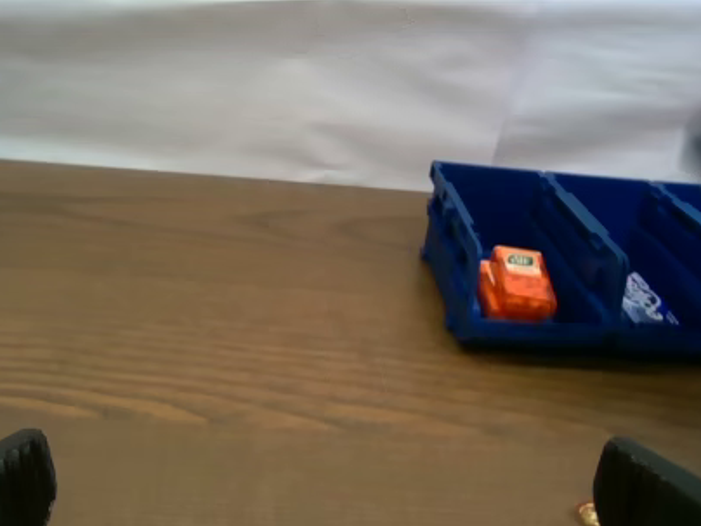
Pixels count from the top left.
Am I right that the orange candy near column 517, row 282 is closer to the camera than pixel column 363, row 433, or not? True or false? Answer: false
From the camera's viewpoint, is pixel column 668, row 342 closer in than pixel column 639, row 44? True or false? Answer: true
What is the direct line distance between pixel column 639, row 165 and the orange candy near column 517, row 282? Tell me briefly. Answer: My estimate is 323 mm.
Estimate the camera's range to pixel column 318, row 287. Tell me briefly. Answer: Its depth is about 448 mm.
